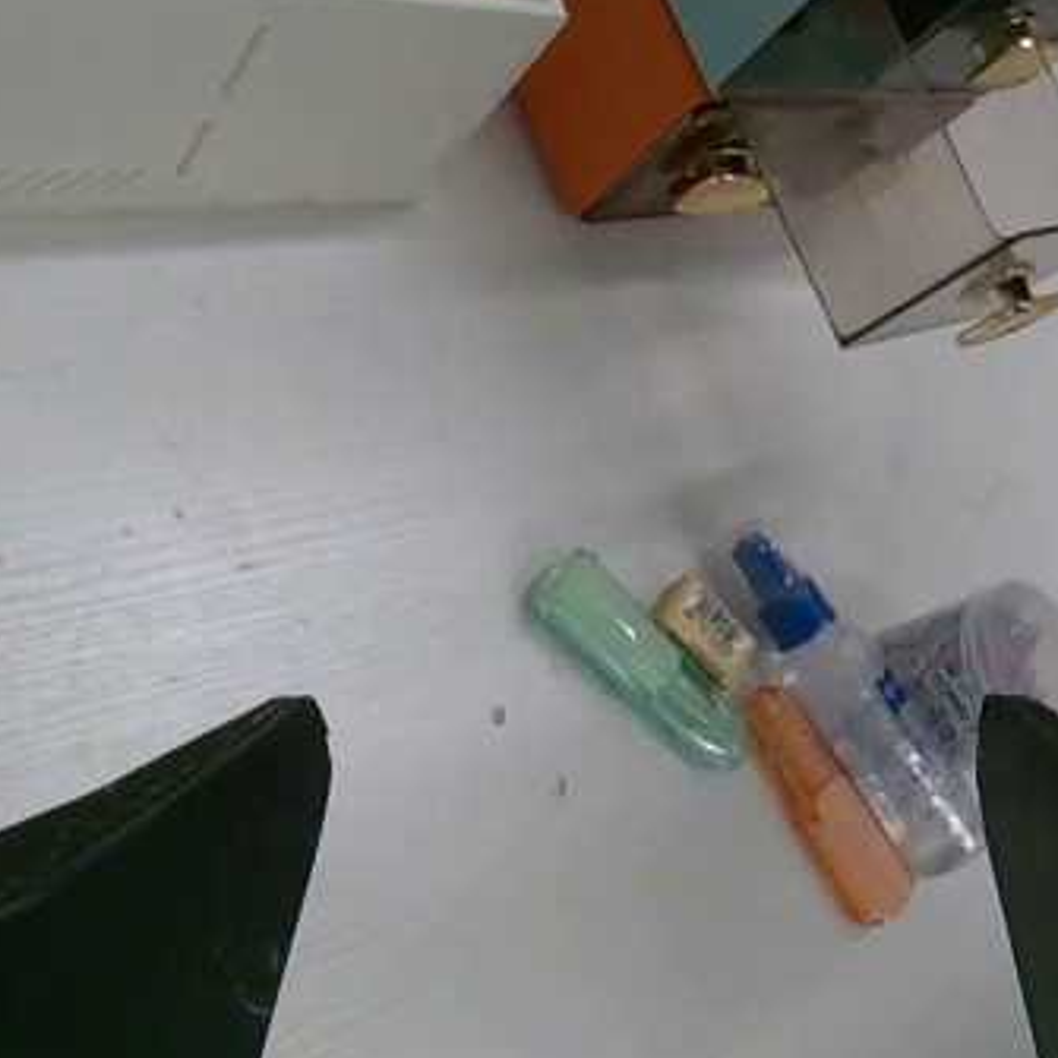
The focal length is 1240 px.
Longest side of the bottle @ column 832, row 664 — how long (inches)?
5.3

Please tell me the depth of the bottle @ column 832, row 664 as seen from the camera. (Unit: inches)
15.9

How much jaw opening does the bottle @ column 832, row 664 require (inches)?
1.1

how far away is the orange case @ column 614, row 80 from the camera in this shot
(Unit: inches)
15.2

